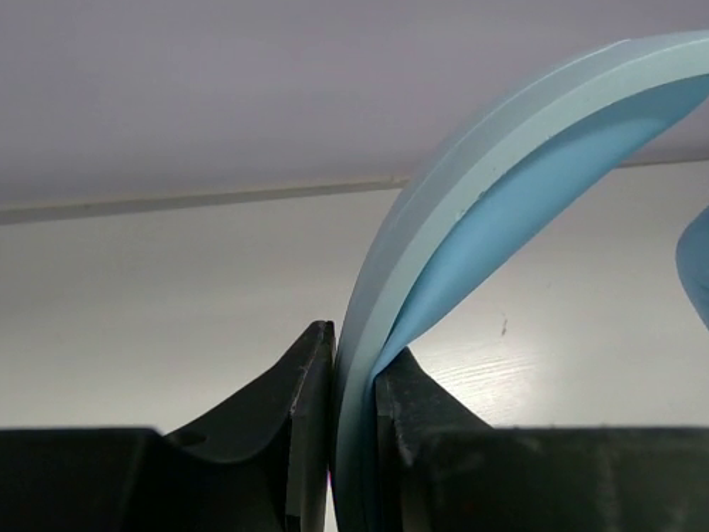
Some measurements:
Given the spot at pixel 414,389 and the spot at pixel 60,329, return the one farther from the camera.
The spot at pixel 60,329

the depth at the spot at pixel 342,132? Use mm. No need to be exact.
579 millimetres

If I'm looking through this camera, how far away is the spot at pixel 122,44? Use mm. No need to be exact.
438 millimetres

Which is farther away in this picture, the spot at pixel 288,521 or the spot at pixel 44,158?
The spot at pixel 44,158

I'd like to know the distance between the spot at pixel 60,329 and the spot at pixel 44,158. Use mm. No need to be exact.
165 millimetres

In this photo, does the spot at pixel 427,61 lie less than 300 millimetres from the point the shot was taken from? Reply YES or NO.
NO

